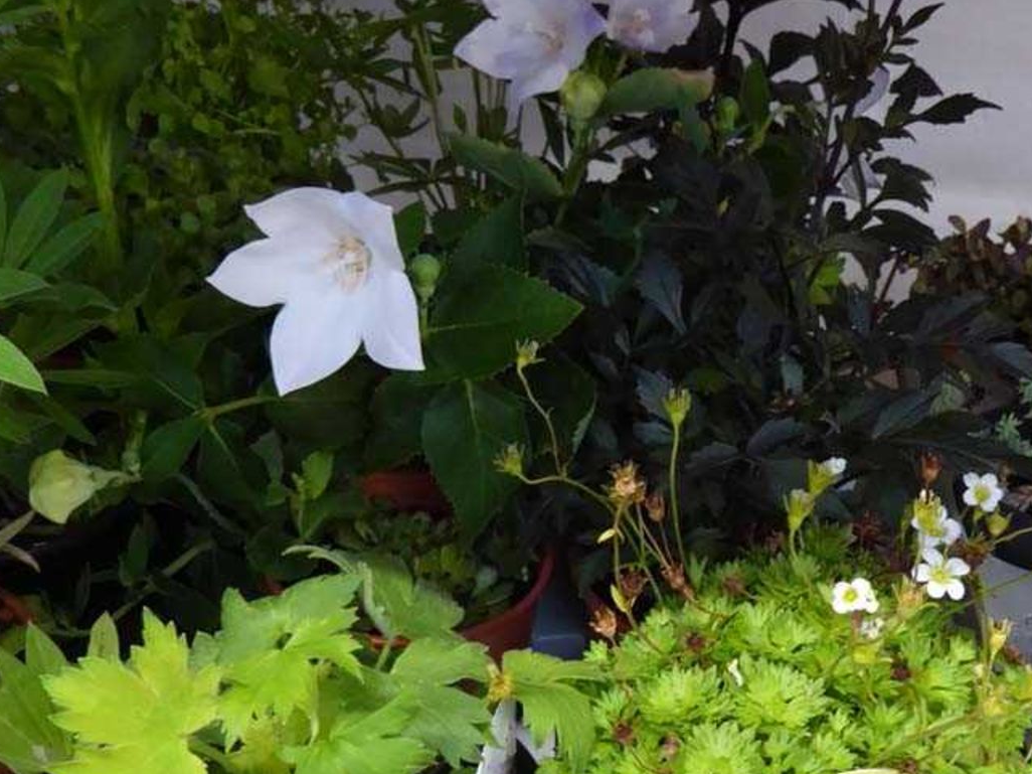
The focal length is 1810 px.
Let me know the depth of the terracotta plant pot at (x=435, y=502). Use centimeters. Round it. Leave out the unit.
87
